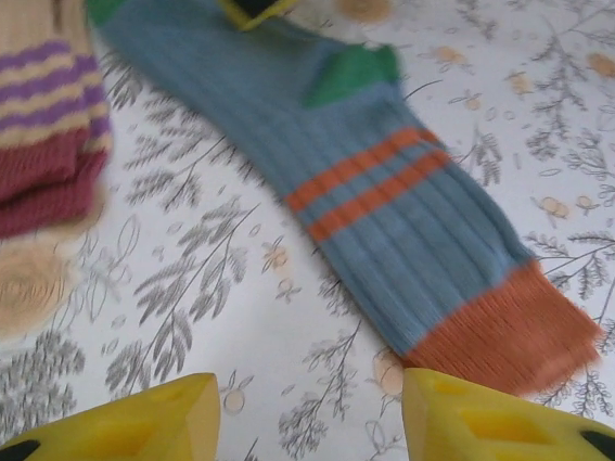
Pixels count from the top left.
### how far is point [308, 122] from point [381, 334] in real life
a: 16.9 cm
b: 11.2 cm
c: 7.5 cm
b: 11.2 cm

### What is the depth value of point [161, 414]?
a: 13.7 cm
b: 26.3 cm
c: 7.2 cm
c: 7.2 cm

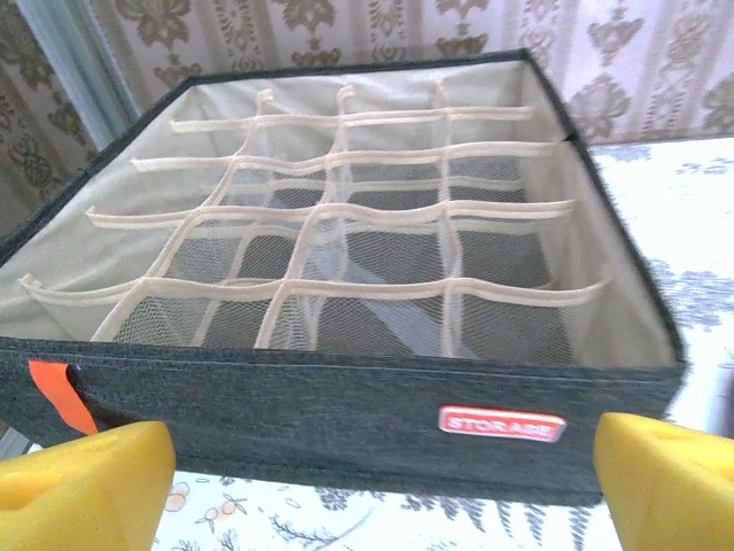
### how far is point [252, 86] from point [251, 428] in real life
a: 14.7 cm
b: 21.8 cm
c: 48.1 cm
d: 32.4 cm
d: 32.4 cm

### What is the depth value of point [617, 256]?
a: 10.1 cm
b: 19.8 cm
b: 19.8 cm

